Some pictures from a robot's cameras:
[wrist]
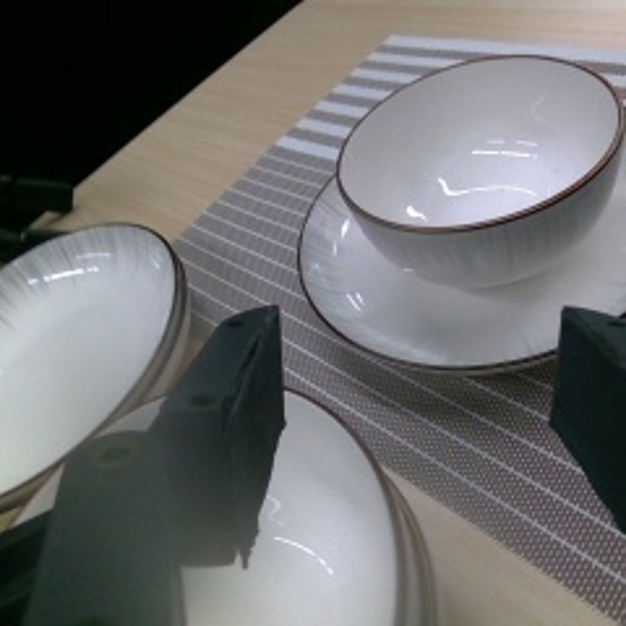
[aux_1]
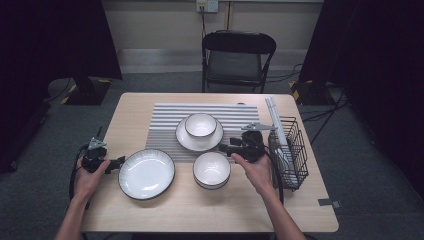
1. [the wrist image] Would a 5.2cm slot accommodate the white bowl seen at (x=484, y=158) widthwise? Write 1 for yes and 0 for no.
0
